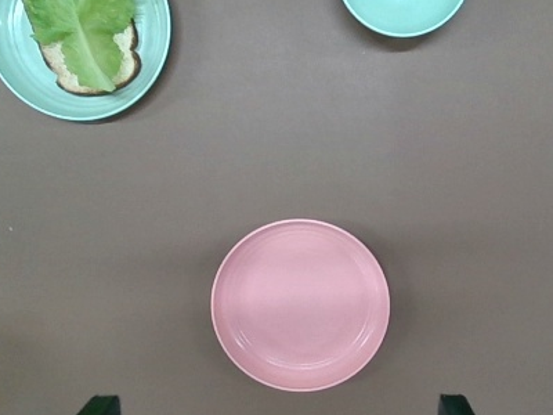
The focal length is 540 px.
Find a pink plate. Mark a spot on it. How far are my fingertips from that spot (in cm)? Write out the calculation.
Where the fingertips would meet: at (281, 406), depth ≈ 16.4 cm
Pink plate: at (300, 291), depth ≈ 61.0 cm
Forward = object depth - fingertip depth = 61.0 - 16.4 = 44.6 cm
Right of the fingertips ≈ -0.6 cm
Down from the fingertips ≈ 3.7 cm
Distance = √(forward² + right² + down²) = √(44.6² + (-0.6)² + 3.7²) = 44.8 cm
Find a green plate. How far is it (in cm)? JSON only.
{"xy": [14, 53], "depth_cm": 57.1}
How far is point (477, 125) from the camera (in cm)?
58.4
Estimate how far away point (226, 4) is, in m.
0.571
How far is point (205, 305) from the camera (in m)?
0.615
